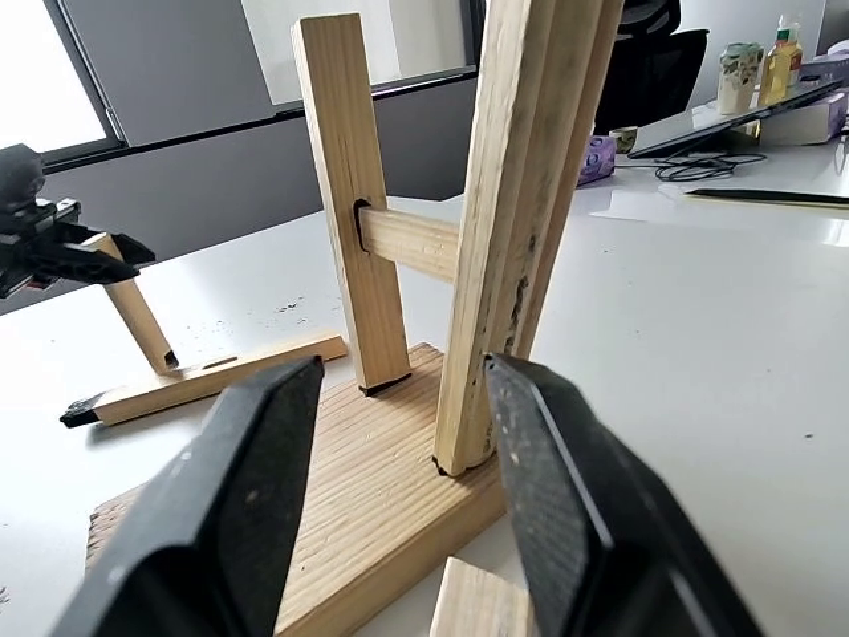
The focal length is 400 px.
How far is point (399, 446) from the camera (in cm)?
22.2
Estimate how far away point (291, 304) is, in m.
0.491
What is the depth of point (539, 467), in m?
0.070
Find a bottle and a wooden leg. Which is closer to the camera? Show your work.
Bottle: at (783, 65), depth: about 84.0 cm
Wooden leg: at (328, 43), depth: about 20.9 cm
Depths: 20.9 < 84.0
Closer to the camera: wooden leg
